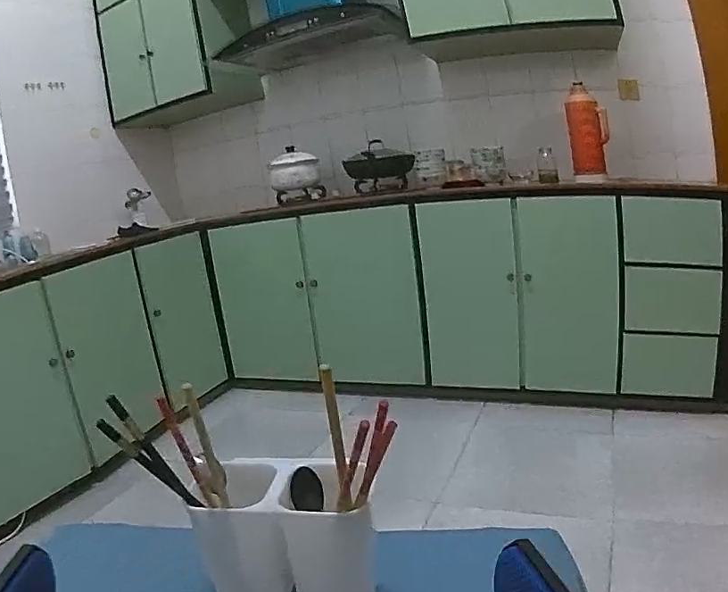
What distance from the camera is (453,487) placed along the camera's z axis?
4.859ft

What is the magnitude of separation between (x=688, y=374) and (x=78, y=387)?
2117 mm

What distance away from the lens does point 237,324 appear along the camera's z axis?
2390 millimetres

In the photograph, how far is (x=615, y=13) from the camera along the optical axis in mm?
1593

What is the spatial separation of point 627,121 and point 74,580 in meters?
2.411

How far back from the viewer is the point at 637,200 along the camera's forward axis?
5.407 ft

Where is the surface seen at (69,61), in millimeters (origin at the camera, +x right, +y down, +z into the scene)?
(-1362, -1219, 2236)

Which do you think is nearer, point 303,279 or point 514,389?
point 514,389

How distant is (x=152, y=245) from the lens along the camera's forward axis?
6.683 ft

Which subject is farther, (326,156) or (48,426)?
(326,156)

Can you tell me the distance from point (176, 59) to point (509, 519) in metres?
2.282

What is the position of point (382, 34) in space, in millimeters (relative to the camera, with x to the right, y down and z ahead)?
(120, -1180, 2276)

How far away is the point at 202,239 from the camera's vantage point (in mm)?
2336

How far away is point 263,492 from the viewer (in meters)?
0.440

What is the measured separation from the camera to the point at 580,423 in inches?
69.35

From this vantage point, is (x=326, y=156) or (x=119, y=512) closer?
(x=119, y=512)

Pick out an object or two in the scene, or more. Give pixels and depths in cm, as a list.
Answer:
- dark spoon (308, 487): 42.7 cm

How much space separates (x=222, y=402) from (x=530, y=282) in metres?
1.388
